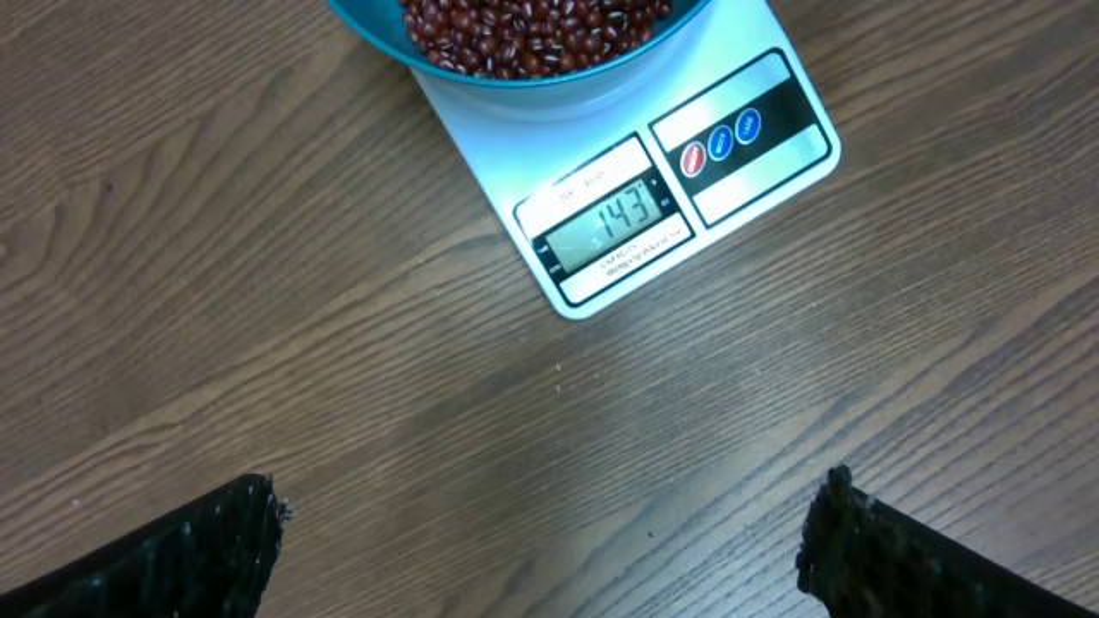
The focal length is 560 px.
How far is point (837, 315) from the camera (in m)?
0.271
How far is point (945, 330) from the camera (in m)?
0.268
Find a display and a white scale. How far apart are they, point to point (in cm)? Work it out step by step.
Display: at (612, 222), depth ≈ 25.9 cm
White scale: at (624, 177), depth ≈ 25.6 cm
Gap across the image ≈ 2.1 cm
Depth gap = 25.9 − 25.6 = 0.3 cm
Straight-line distance = √(gap across the image² + depth gap²) = √(2.1² + 0.3²) = 2.1 cm
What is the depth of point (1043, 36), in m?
0.261
